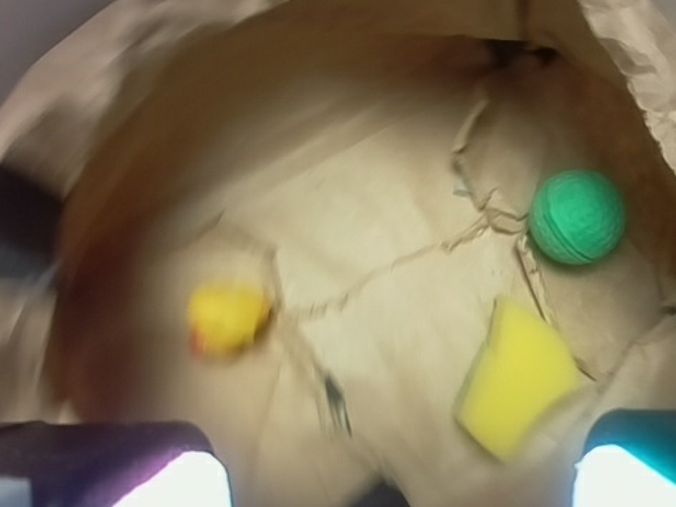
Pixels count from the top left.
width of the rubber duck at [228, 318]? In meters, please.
Looks like 0.037 meters.
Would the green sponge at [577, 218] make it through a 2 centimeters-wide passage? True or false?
false
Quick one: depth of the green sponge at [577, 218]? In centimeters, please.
That's 19.5 centimeters.
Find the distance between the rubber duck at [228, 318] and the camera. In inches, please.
Approximately 8.1 inches.
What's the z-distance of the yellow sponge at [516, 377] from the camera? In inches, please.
Roughly 7.7 inches from the viewpoint.
